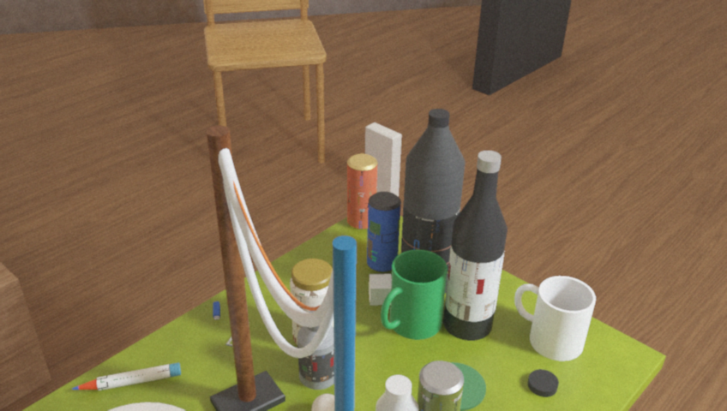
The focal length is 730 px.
- Find the distance between the bottle near [476, 257] and the camera. [m] Format: JSON
- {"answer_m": 1.006}
- Camera distance of the block near [379, 288] (m)? Format: JSON
- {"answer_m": 1.140}
- Compared with pixel [555, 56], is the mug near [415, 299] closer to the camera? Format: JSON
- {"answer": true}
- From where this photo was taken, how far away is pixel [256, 395] (m)? Format: JSON
- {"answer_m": 0.984}
